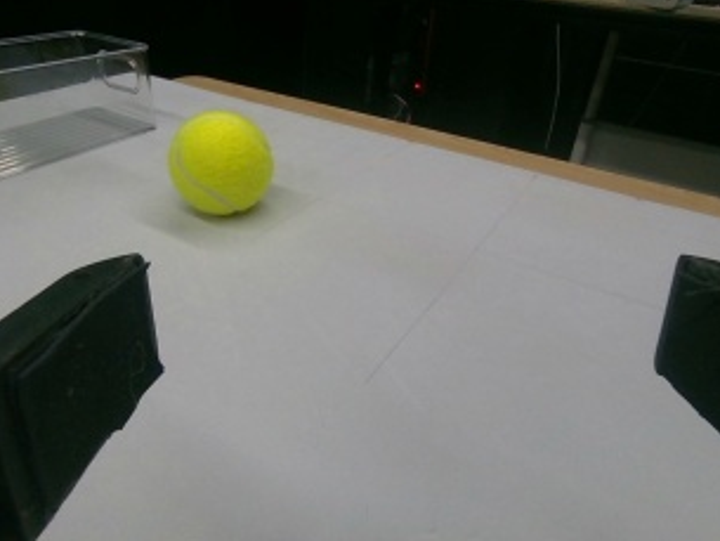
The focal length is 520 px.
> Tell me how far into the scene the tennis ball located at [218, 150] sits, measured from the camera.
Approximately 304 mm.
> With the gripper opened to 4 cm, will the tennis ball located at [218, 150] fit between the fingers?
No.
